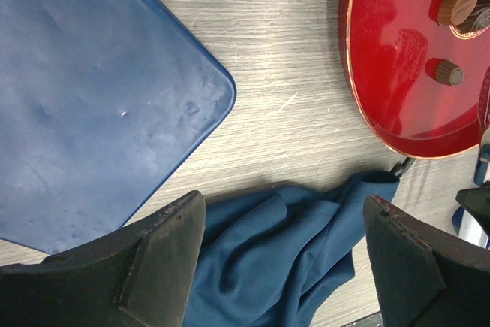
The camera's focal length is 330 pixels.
<question>After a quarter turn to the left, which edge would the red tray @ (419, 114) be closer to, the bottom or top?
(A) top
(B) bottom</question>
<answer>(A) top</answer>
<question>Is the claim 'the red tray @ (419, 114) is not on the right side of the photo' correct?
(A) no
(B) yes</question>
<answer>(A) no</answer>
